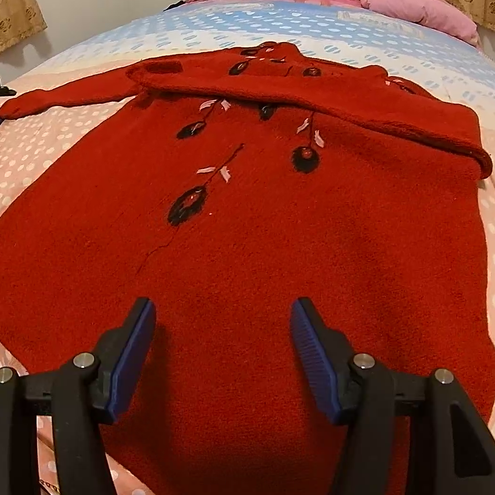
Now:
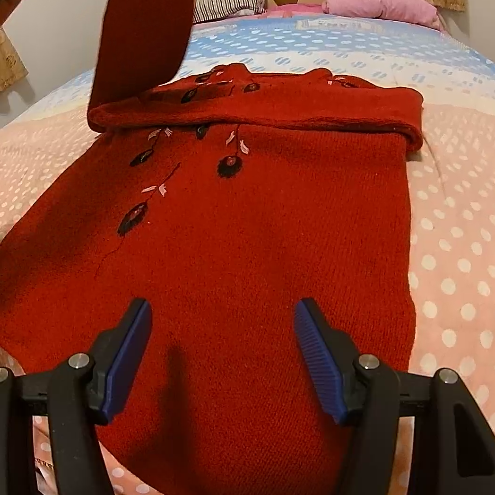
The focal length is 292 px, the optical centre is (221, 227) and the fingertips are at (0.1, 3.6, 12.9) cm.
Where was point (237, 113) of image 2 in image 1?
[308, 98]
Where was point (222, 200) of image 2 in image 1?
[299, 198]
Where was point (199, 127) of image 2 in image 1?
[264, 106]
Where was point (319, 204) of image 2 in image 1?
[406, 221]
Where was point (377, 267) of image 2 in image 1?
[462, 301]
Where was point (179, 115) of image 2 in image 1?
[239, 87]
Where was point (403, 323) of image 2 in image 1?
[482, 363]
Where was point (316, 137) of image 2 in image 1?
[396, 143]
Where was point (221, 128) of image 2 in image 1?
[290, 112]
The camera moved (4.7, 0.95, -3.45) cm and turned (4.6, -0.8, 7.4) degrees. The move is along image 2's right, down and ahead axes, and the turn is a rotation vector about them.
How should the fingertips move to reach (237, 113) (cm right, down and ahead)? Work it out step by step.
Match in image 1: (308, 98)
Lens distortion: too large to triangulate
Depth by eye ≈ 25.7 cm
Right of the camera ≈ 1.5 cm
Down from the camera ≈ -10.6 cm
Offset = (right, down, depth) − fingertips = (1.5, -10.6, 25.7) − (0.1, 3.6, 12.9) = (1.4, -14.2, 12.8) cm
If I closed now, would that point be between the fingertips? no
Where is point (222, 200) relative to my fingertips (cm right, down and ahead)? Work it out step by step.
Match in image 1: (299, 198)
Lens distortion: small
Corrected for the turn = (299, 198) rotated by (-4.6, 0.8, -7.4) degrees = (300, 211)
Parallax in x = 300 − 222 = 78 px
Pixels from centre = 300 − 221 = 79 px
Depth = (focal length × move right − pixels from centre × move ahead) / parallax = (292 × 4.7 − 79 × (-3.45)) / 78 = (1372.4 − (-272.55)) / 78 = 1644.95 / 78 = 21.1 cm
Right of the camera = (x − centre x) × depth / focal length = (222 − 221) × 21.1 / 292 = 0.1 cm
Down from the camera = (y − centre y) × depth / focal length = (200 − 227) × 21.1 / 292 = -2.0 cm
Offset = (right, down, depth) − fingertips = (0.1, -2.0, 21.1) − (0.1, 3.6, 12.9) = (0.0, -5.6, 8.2) cm
If I closed now, would that point be between the fingertips? no
